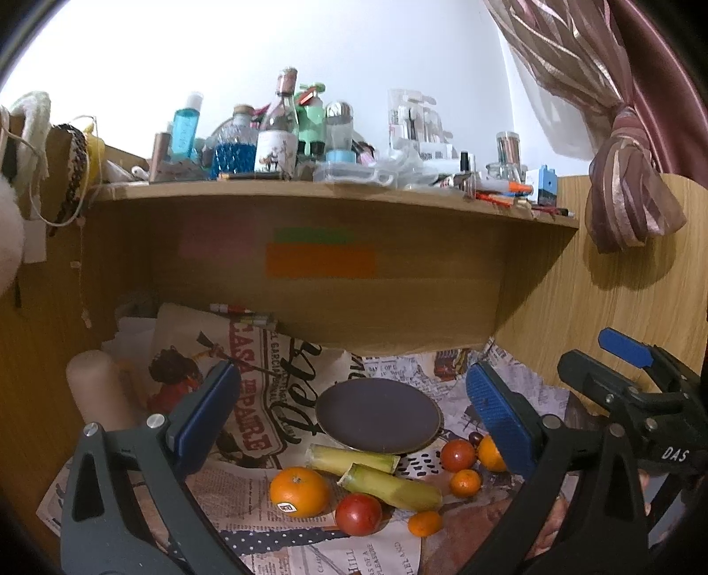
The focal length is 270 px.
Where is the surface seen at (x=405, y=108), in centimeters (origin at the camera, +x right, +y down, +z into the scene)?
(9.3, -32.5, 41.9)

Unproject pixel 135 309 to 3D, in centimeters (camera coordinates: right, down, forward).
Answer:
(-40.5, 4.6, 37.9)

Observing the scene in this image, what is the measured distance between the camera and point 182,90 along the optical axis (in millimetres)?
380

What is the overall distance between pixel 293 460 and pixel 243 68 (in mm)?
709

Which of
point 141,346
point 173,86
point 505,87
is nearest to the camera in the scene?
point 141,346

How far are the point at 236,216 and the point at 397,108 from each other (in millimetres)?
361

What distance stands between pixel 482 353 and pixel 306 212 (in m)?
0.510

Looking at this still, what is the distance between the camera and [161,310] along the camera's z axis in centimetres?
35.2

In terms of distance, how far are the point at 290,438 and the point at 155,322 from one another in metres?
0.279

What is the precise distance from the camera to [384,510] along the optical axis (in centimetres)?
22.1

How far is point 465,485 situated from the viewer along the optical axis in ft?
0.740

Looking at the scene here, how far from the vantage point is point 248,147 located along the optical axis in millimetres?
285

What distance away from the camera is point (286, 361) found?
41.9cm

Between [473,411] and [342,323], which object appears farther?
[342,323]

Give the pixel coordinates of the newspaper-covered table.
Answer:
(509,380)

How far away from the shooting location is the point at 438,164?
365mm

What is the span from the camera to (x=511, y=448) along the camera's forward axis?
0.066 meters

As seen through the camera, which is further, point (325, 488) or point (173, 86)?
point (173, 86)
